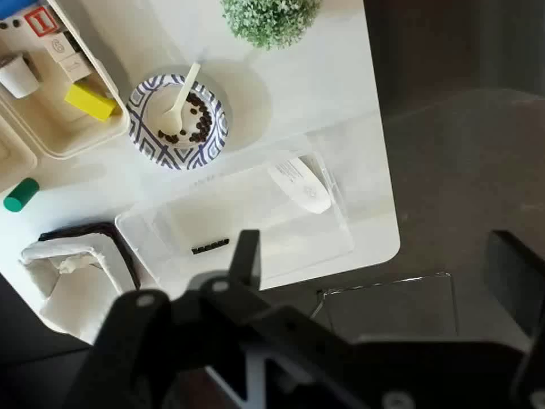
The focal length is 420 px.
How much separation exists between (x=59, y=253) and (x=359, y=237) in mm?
532

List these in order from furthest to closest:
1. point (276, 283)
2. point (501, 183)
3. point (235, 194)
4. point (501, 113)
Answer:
point (501, 183) → point (501, 113) → point (276, 283) → point (235, 194)

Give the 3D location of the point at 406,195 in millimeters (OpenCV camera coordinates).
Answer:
(555, -37, 1705)

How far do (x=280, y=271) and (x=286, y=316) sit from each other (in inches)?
29.74

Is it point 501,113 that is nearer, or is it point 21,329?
point 501,113

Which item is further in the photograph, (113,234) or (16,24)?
(113,234)

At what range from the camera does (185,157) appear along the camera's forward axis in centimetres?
68.1

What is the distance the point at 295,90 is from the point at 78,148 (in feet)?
1.13

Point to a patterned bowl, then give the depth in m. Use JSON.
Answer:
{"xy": [175, 157], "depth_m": 0.677}

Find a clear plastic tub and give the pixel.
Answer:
[232, 211]

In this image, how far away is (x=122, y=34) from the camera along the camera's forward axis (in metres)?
0.60

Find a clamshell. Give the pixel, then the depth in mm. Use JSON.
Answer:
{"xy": [62, 128], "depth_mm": 670}

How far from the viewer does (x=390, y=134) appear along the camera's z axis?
156.0 cm

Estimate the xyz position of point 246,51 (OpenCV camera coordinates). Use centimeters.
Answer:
(-3.8, -22.4, 61.4)

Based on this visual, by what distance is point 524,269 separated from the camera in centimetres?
12.9

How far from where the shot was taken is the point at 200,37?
0.60 metres

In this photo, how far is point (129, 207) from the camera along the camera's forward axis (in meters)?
0.75

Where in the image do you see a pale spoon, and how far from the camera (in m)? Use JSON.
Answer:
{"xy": [182, 96], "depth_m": 0.618}

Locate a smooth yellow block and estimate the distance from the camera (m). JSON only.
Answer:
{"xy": [91, 102], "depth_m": 0.619}

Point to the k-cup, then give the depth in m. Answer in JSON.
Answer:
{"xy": [17, 76], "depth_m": 0.586}

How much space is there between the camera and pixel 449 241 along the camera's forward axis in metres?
1.83

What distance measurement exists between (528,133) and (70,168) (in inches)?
61.95

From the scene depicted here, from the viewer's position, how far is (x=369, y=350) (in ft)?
0.28
